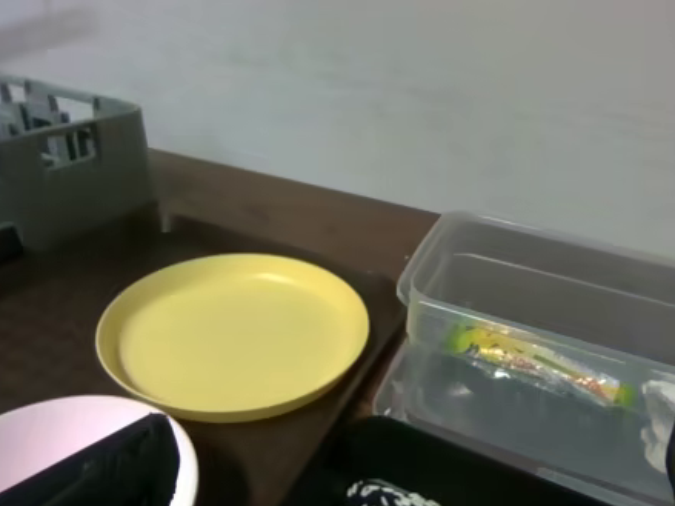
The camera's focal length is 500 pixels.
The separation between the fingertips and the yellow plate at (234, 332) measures 310 mm.
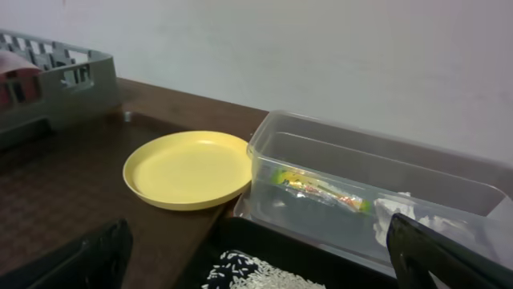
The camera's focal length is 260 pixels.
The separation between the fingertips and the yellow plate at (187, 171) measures 306 mm.
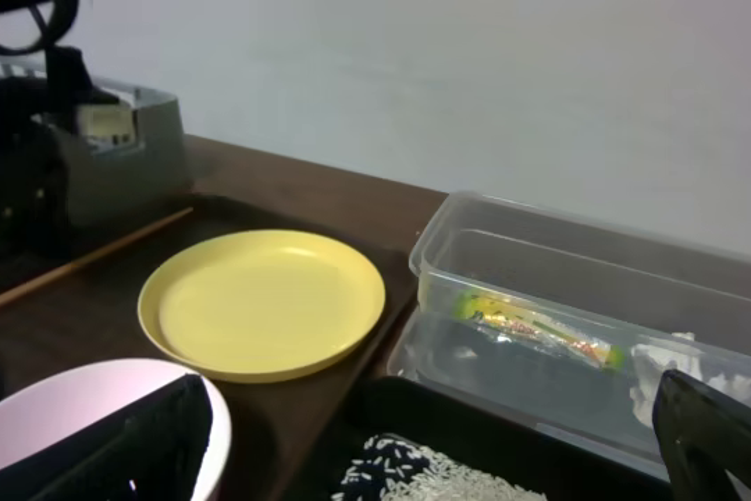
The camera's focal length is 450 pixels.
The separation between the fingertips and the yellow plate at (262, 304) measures 307 mm.
